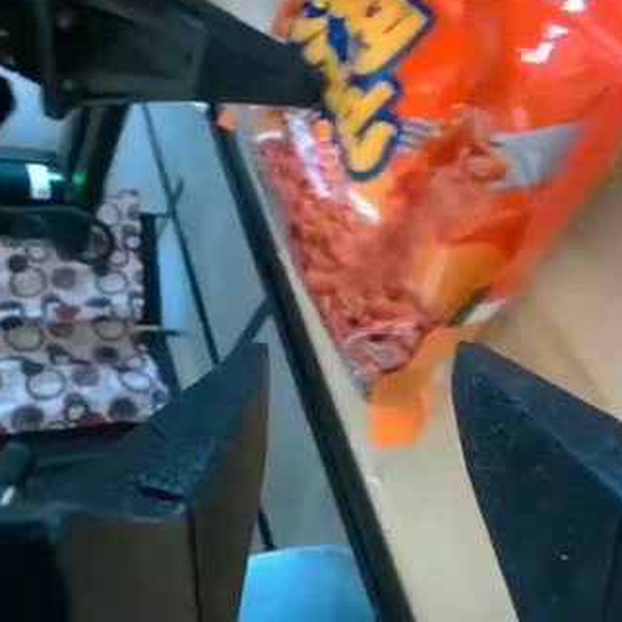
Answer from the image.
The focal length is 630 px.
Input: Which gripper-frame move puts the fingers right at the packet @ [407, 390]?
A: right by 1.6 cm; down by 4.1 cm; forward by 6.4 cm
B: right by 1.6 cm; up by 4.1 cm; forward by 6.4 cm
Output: A
